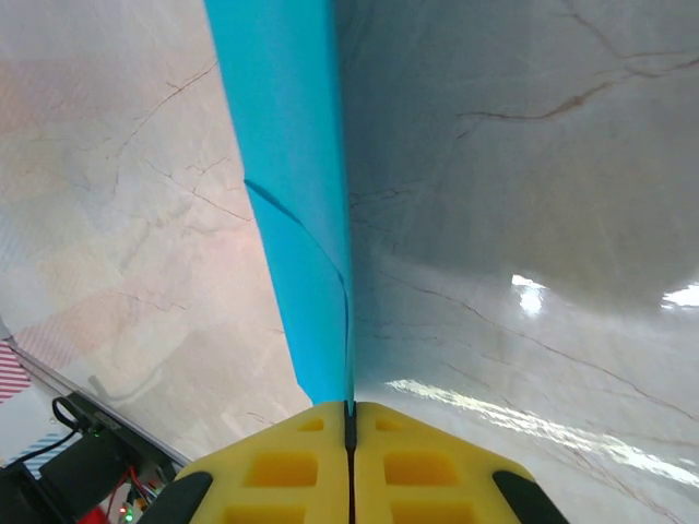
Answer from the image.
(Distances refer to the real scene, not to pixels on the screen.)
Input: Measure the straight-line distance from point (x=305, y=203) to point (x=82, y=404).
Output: about 45.2cm
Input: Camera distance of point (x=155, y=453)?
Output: about 38.0cm
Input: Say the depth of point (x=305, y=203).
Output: about 13.4cm
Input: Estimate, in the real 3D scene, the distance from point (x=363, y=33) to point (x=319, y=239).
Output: about 6.0cm
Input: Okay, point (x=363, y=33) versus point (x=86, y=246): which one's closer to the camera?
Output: point (x=363, y=33)
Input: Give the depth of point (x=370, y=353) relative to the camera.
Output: about 15.2cm
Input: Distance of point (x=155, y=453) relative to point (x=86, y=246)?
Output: about 21.3cm
